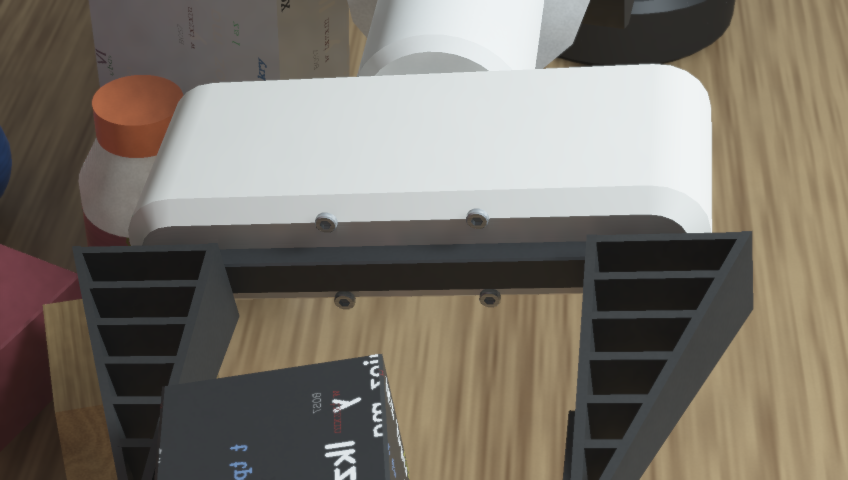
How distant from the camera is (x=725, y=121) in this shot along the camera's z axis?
27.73 inches

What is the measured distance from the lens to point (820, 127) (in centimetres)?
70.2

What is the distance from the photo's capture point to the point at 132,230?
0.371m

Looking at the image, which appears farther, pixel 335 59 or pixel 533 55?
pixel 335 59

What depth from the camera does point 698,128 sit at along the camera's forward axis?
0.365 meters

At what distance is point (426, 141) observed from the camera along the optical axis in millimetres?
367

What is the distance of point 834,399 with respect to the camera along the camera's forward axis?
1.873 feet

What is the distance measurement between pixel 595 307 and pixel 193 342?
85 millimetres

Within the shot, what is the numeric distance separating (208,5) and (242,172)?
0.196 metres

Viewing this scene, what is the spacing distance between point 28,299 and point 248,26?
0.118m

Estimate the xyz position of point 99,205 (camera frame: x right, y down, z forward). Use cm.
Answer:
(-10.8, -1.2, 53.7)

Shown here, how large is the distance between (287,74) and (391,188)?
7.93 inches

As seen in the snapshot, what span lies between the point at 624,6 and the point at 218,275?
0.567 feet

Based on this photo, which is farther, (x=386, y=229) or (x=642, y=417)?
(x=386, y=229)

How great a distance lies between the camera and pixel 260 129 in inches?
14.97

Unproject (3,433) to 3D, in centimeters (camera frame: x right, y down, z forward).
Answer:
(-14.2, 6.5, 54.1)

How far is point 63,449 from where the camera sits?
498 millimetres

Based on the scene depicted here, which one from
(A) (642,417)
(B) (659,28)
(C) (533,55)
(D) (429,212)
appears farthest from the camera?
(B) (659,28)

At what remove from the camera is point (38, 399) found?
1.819 ft

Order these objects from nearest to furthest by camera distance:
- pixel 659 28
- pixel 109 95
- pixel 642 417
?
pixel 642 417 < pixel 109 95 < pixel 659 28

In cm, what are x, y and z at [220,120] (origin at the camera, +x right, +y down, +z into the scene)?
(-4.9, -2.9, 38.5)

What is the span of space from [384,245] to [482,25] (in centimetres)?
6.8

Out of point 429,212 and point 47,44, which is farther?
point 47,44
